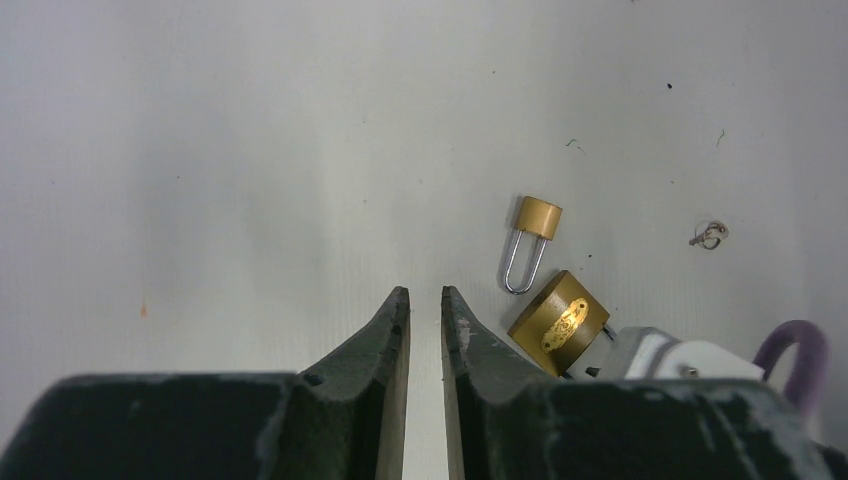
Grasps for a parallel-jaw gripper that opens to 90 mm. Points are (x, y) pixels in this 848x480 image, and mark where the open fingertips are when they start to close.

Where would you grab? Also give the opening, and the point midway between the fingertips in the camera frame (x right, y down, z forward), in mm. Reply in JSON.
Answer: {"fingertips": [[524, 247], [541, 190]], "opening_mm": 46, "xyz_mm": [78, -17, 330]}

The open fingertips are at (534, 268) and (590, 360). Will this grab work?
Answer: Yes

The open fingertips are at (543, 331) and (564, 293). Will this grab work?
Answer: No

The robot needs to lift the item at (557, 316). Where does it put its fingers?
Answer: [[525, 288], [590, 351]]

